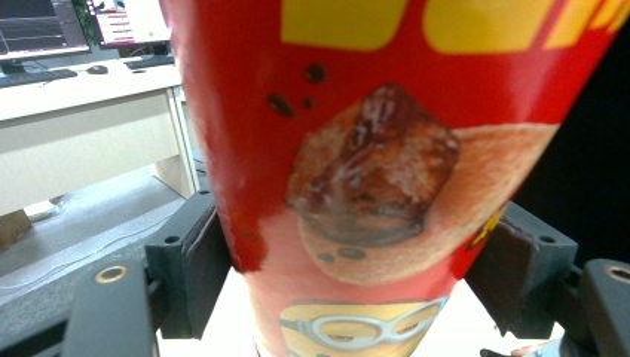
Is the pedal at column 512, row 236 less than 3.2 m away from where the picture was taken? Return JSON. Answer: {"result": null}
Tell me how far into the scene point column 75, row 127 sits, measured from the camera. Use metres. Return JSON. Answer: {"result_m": 1.3}
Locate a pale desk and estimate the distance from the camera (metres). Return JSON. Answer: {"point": [80, 134], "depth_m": 1.3}
